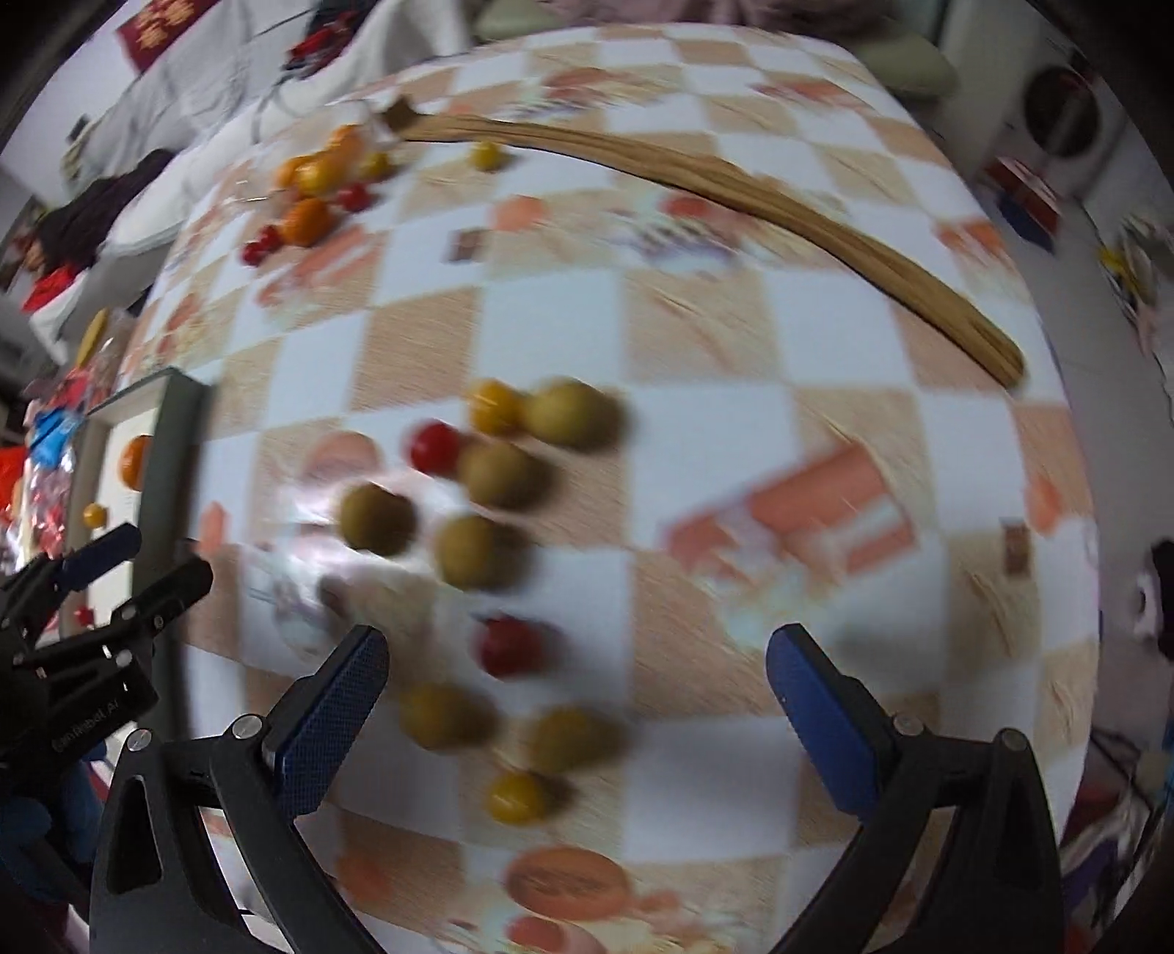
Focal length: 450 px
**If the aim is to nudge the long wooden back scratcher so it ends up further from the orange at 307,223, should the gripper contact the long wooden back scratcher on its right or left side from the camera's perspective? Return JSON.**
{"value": "left"}

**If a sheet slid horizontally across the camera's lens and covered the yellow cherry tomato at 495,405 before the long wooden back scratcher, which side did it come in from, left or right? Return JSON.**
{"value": "left"}

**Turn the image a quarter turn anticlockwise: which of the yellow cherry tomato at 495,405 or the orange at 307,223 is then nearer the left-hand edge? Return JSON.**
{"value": "the orange"}

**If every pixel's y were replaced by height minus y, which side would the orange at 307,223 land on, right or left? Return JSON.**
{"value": "left"}

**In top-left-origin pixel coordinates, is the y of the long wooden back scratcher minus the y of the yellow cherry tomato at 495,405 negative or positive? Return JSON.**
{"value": "negative"}

